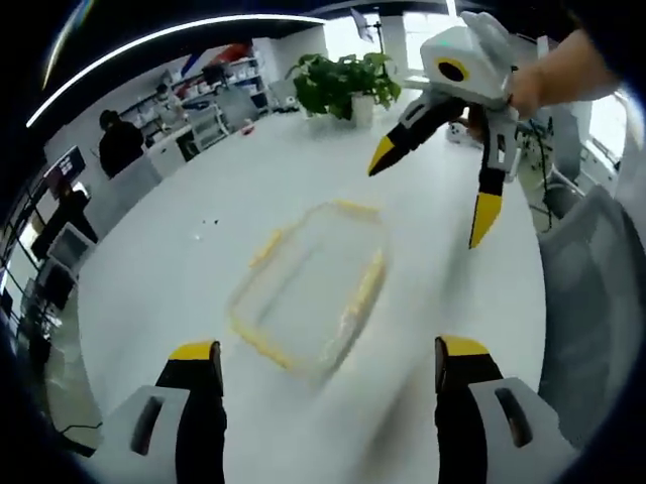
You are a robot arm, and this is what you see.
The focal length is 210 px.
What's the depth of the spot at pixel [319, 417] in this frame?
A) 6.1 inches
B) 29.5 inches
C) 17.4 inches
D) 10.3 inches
A
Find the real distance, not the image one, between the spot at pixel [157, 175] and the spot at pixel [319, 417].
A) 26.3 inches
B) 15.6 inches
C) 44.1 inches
C
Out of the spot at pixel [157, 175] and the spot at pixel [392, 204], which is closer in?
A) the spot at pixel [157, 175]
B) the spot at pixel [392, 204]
B
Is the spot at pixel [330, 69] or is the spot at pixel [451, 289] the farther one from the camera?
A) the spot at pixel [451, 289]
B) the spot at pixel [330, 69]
B
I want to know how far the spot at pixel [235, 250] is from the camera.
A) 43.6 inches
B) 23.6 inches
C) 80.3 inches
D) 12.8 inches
D
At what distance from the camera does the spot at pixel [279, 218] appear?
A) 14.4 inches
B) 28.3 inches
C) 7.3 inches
A
